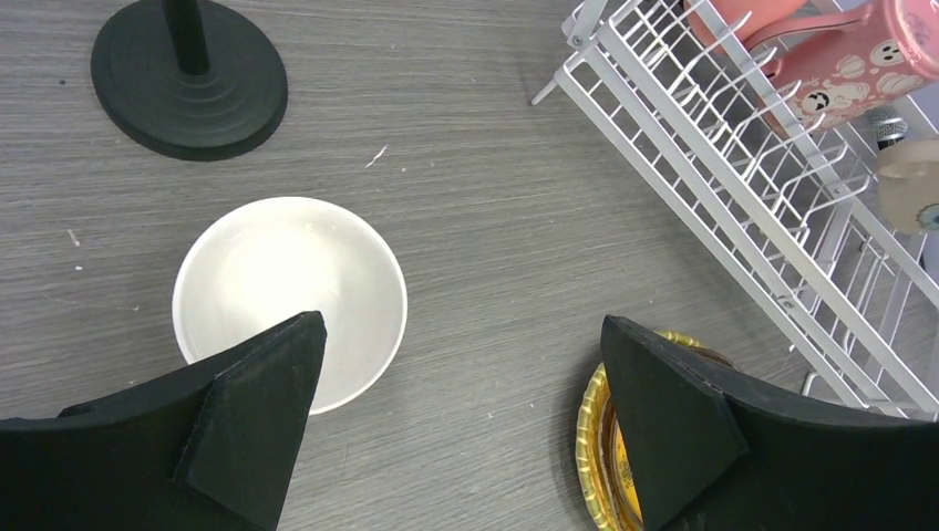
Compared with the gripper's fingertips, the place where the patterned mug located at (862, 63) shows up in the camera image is higher.
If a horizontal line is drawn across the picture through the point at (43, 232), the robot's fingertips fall below it.
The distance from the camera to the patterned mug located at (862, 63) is 384 millimetres.
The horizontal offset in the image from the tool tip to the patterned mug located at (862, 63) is 323 millimetres to the right.
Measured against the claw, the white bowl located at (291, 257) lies left.
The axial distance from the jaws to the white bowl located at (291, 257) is 111 millimetres.
